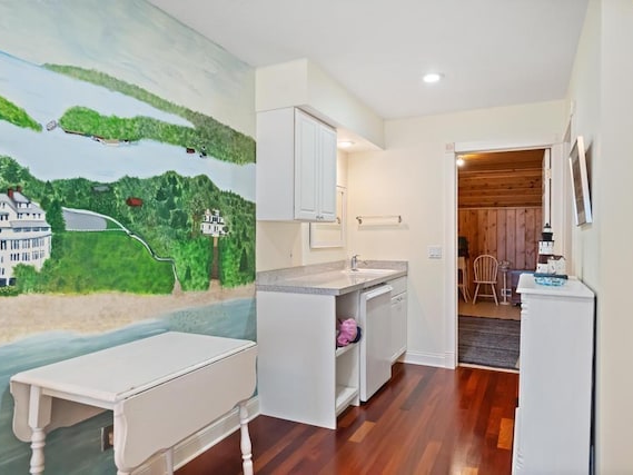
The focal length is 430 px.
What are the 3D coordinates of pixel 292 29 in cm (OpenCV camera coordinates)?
(-13, -116, 240)

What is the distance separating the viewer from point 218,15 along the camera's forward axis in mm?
2272

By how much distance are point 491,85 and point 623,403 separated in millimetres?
2392

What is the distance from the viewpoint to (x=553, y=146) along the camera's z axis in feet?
11.7

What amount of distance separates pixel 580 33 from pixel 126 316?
284 cm

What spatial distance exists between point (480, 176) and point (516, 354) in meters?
3.61

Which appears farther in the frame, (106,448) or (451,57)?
(451,57)

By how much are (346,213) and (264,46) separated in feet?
6.81

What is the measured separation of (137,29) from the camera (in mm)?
2123

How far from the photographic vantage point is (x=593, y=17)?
1.94 meters

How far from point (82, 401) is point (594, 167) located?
227 cm

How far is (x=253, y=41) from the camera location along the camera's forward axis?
256cm

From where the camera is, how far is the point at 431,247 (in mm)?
4012

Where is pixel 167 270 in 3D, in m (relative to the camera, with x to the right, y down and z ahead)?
(-0.79, 0.18, 2.30)

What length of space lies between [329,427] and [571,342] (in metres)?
1.53

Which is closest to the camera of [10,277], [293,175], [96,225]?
[10,277]

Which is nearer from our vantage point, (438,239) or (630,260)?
(630,260)

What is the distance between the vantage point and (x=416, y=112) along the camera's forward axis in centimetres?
397

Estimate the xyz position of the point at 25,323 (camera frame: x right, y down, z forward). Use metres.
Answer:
(-1.11, 0.33, 1.68)

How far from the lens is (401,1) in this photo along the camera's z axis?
2.10 metres

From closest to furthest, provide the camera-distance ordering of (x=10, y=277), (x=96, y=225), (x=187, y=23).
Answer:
1. (x=10, y=277)
2. (x=96, y=225)
3. (x=187, y=23)

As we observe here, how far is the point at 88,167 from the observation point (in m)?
1.90
